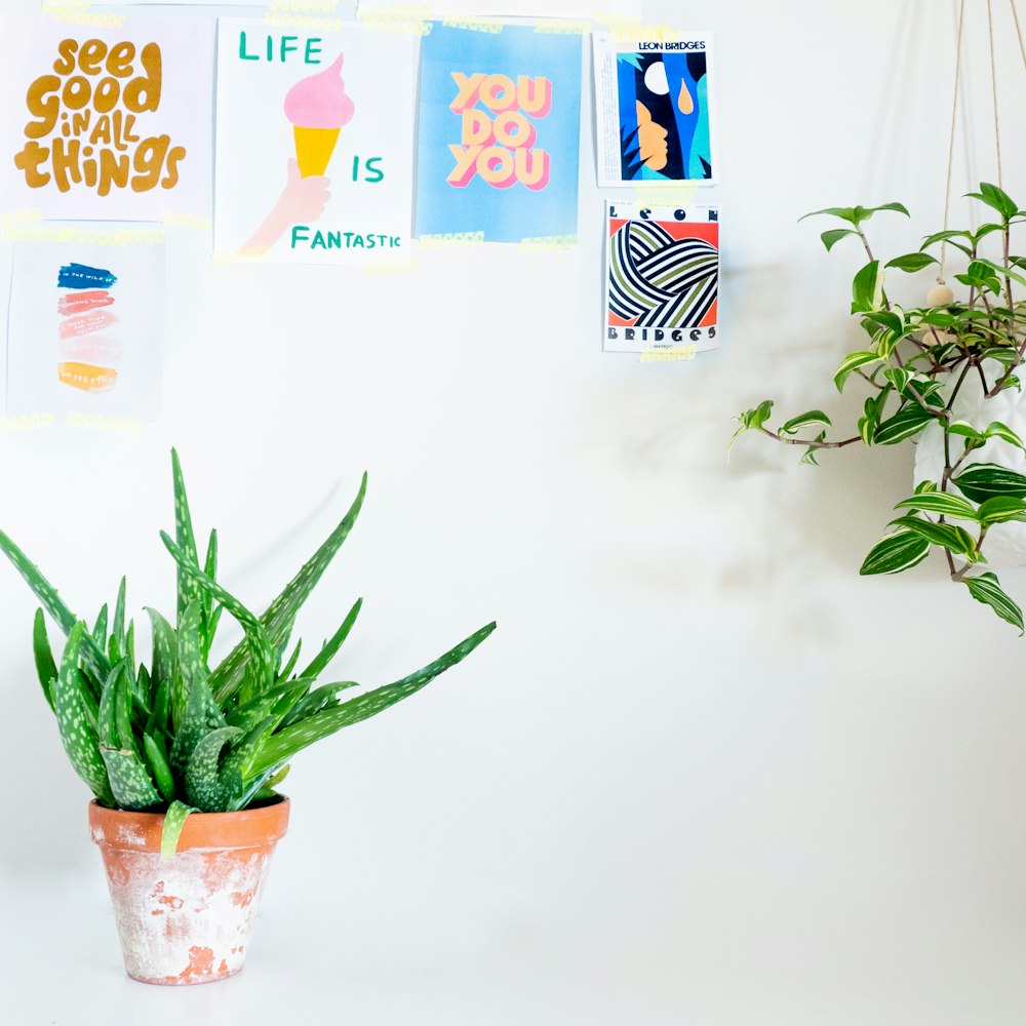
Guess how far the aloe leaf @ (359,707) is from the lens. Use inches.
59.0
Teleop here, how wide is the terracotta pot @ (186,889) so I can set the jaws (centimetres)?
17.7
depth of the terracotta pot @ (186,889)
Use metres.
1.467
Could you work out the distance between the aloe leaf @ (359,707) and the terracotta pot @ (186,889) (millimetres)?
224
